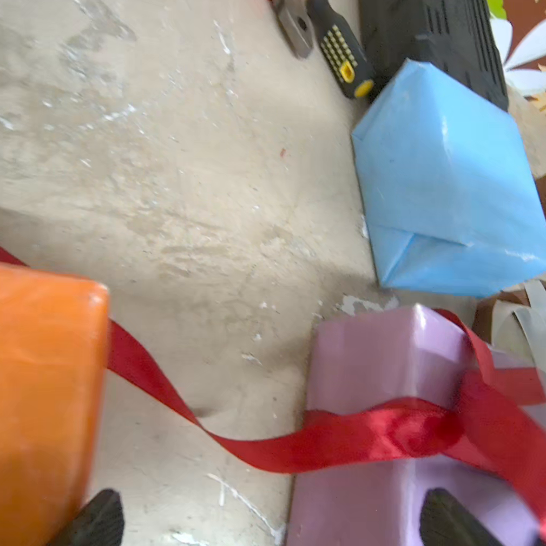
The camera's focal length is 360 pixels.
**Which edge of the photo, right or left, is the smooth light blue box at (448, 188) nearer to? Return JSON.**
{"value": "right"}

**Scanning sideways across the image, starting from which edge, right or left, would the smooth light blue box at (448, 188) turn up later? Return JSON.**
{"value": "left"}

